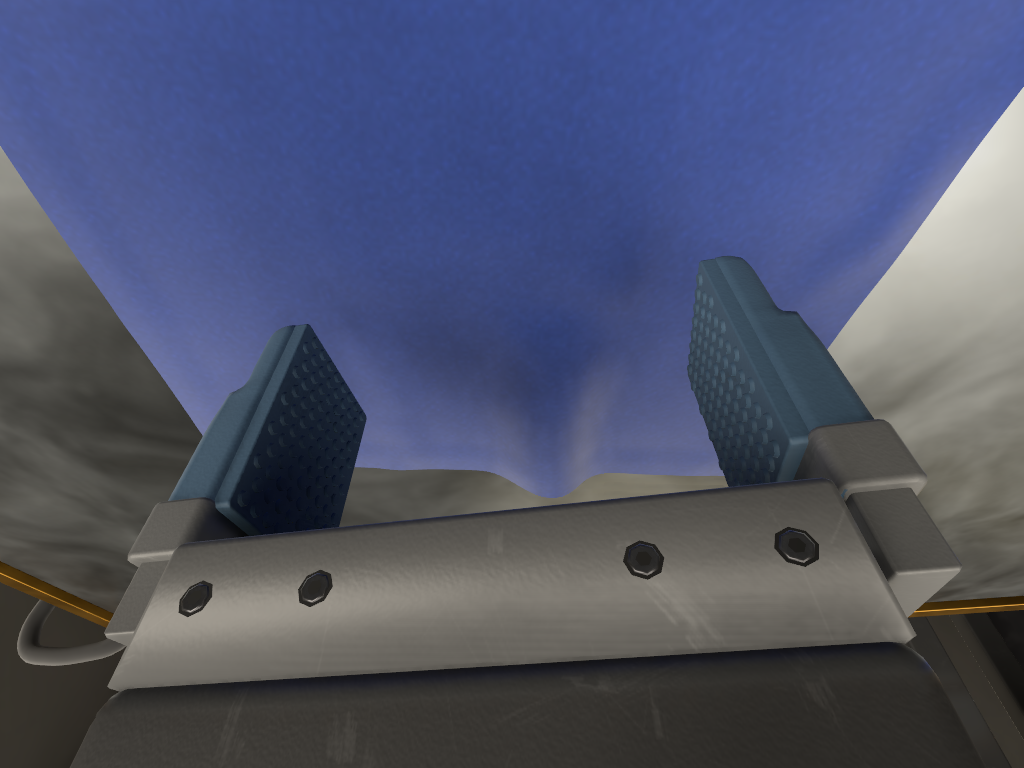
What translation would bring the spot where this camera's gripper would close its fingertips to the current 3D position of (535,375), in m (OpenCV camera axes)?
(0.009, 0.006, 0.040)

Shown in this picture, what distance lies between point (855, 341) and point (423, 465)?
17.3 cm

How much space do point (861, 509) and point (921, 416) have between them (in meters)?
0.18

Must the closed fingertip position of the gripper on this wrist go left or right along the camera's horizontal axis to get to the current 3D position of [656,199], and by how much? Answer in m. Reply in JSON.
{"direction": "right", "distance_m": 0.039}

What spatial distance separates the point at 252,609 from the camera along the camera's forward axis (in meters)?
0.07

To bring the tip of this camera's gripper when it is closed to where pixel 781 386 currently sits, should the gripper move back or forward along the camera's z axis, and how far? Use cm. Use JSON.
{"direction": "back", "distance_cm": 4.8}

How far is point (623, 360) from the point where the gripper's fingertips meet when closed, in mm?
58

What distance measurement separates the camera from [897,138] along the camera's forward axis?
12.0cm

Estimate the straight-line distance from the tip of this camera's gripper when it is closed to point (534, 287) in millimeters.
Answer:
30

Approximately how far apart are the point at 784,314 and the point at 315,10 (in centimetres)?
11.3

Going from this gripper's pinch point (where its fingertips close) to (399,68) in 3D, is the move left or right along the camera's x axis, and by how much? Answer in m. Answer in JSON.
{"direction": "left", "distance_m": 0.024}

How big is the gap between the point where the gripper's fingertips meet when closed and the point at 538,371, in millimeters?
40

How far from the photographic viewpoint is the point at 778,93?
113 millimetres

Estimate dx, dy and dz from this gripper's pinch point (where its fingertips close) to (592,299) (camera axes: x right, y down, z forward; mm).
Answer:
(26, -17, 23)

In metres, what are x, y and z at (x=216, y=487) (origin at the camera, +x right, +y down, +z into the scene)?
(-0.054, 0.019, 0.090)

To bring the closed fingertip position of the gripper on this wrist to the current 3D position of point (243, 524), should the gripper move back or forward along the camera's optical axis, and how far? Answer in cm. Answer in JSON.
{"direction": "back", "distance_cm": 3.8}

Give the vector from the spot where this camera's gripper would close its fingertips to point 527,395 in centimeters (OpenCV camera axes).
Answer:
(0.6, 1.3, 4.6)

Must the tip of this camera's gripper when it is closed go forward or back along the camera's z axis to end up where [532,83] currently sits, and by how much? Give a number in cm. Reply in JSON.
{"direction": "back", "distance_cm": 2.0}

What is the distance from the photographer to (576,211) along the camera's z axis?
0.13m

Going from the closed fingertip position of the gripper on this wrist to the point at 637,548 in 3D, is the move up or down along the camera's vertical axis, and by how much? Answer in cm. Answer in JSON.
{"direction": "down", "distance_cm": 3.0}
